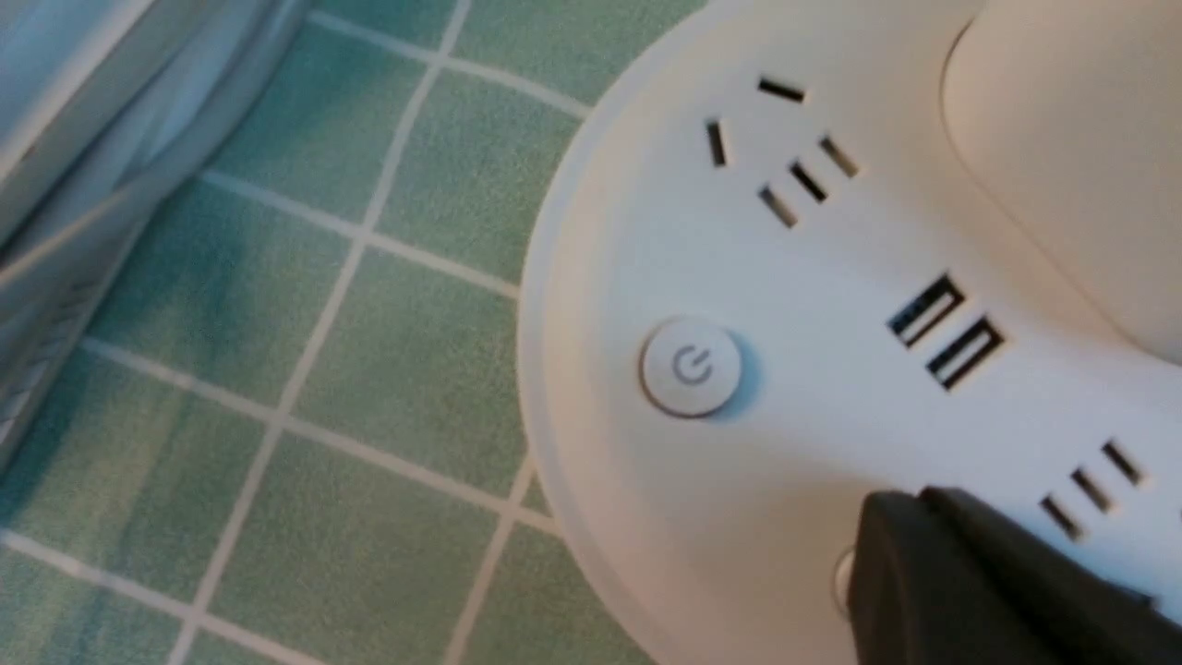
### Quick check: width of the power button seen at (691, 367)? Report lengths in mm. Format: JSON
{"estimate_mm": 15}

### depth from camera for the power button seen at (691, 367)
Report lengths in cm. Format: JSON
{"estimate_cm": 12.5}

